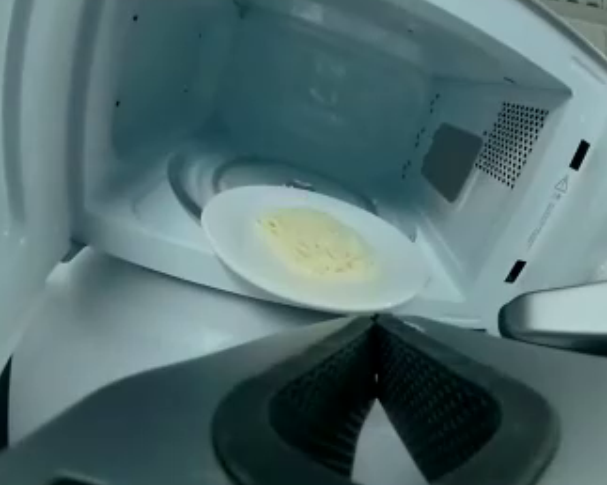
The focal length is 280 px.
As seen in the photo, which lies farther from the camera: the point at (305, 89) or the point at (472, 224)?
the point at (305, 89)
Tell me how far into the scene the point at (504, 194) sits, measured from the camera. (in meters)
0.174 m
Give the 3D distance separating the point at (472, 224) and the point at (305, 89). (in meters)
0.289 m
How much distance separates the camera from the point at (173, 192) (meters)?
0.221 m
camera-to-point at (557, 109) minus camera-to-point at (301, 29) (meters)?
-0.187 m
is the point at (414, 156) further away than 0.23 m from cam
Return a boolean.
true
